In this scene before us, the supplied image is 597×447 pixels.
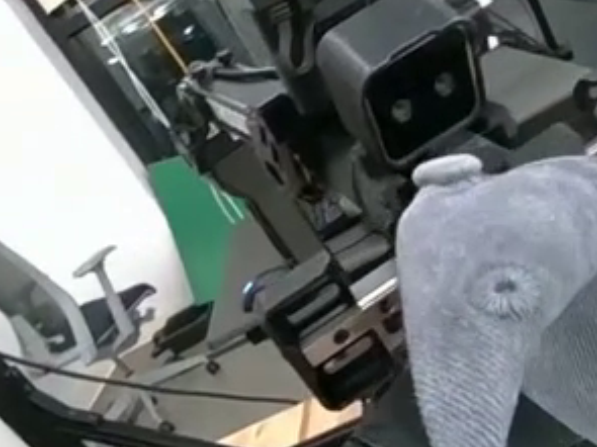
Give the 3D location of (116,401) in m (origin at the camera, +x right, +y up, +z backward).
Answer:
(-0.839, -0.839, -3.171)

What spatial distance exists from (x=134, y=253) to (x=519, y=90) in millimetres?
3031

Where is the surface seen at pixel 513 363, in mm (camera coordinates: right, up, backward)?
(27, -18, -80)

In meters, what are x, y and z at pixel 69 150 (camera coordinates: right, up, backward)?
(-1.214, 0.386, -3.795)

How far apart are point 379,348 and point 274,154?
139 millimetres

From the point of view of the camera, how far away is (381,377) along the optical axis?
24.8cm

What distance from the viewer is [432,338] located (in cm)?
8.4

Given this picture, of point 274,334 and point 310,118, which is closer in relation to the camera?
point 274,334

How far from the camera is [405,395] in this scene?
0.085m

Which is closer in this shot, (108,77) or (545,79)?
(545,79)

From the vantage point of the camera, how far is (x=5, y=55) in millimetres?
3698

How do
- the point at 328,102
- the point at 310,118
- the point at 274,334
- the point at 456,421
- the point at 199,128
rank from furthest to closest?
1. the point at 199,128
2. the point at 310,118
3. the point at 328,102
4. the point at 274,334
5. the point at 456,421

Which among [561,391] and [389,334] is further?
[389,334]

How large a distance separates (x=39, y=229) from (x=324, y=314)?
139.66 inches

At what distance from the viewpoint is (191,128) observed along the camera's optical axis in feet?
1.886

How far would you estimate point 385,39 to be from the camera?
0.762 feet

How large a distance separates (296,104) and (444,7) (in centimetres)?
9.2

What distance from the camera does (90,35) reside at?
3.949 m

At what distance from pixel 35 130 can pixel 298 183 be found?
3.621m

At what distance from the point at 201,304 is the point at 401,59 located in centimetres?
364.3

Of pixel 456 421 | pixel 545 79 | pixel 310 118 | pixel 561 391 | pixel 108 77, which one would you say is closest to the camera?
pixel 456 421

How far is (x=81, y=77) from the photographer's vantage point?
3.989m

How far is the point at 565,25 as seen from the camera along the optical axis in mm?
3745
